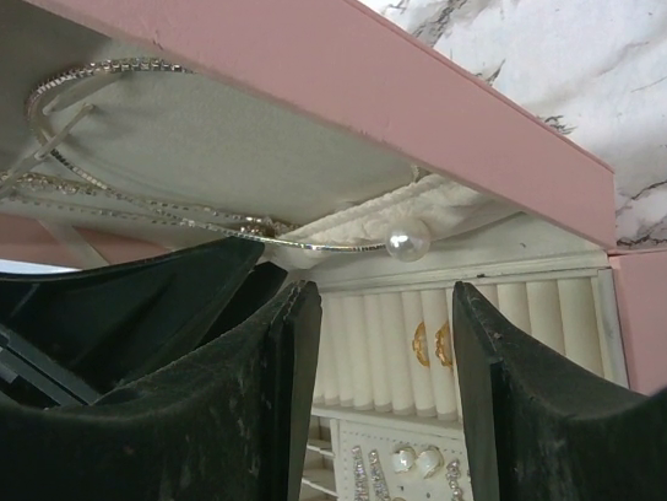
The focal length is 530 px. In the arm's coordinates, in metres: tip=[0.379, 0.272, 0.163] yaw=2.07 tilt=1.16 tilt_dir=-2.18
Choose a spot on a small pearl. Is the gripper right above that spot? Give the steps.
Small pearl: at (408, 241)
Going straight down, the gripper lands at: (518, 288)
Gap right in the image ~ -0.016 m
Gap up in the image ~ 0.017 m
Image right, in the arm's axes = (cos(yaw), sin(yaw)) = (cos(2.07), sin(2.07)) = (-0.479, 0.878)
Image up, in the arm's axes = (-sin(yaw), cos(yaw)) = (-0.878, -0.479)
Move = gap right * image right + gap up * image up = -0.016 * (-0.479, 0.878) + 0.017 * (-0.878, -0.479) = (-0.007, -0.022) m
Target = tip + move = (0.379, 0.272) + (-0.007, -0.022) = (0.372, 0.250) m
Length of the move = sqrt((-0.007)**2 + (-0.022)**2) = 0.023 m
Lined up (within 0.02 m)? 0.023 >= 0.02, so no
